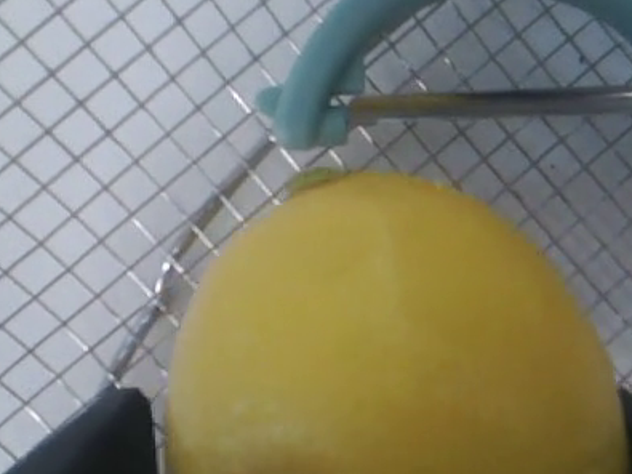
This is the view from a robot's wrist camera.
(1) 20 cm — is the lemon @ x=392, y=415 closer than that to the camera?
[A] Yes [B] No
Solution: [A] Yes
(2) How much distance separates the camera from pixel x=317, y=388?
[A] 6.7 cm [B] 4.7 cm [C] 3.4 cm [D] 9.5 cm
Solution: [D] 9.5 cm
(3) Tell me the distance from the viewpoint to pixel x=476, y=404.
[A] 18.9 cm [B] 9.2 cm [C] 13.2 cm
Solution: [B] 9.2 cm
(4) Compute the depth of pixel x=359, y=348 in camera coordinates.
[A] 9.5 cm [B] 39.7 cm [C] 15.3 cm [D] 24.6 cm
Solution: [A] 9.5 cm
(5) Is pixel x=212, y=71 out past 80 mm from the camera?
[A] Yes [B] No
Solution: [A] Yes
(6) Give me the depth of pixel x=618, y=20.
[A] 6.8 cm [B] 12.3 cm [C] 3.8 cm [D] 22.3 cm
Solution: [B] 12.3 cm
